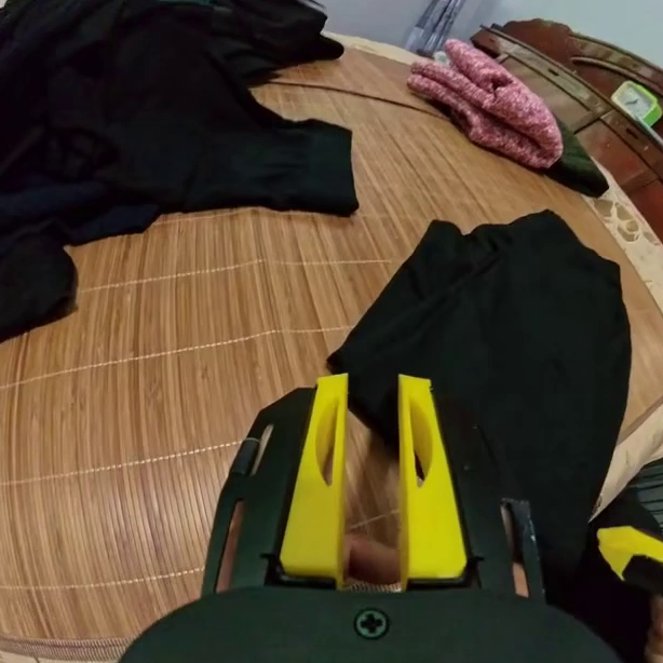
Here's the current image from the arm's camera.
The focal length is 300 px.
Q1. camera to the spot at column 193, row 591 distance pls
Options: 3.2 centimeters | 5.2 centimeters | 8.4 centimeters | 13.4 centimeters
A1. 13.4 centimeters

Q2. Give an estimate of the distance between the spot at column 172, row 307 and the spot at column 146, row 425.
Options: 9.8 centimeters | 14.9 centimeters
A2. 9.8 centimeters

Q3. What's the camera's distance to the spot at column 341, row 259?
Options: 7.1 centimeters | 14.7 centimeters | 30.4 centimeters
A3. 30.4 centimeters

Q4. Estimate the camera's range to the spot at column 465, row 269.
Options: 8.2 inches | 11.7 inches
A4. 11.7 inches

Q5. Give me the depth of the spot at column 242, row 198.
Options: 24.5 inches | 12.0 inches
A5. 12.0 inches

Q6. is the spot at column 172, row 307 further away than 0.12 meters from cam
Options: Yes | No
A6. Yes

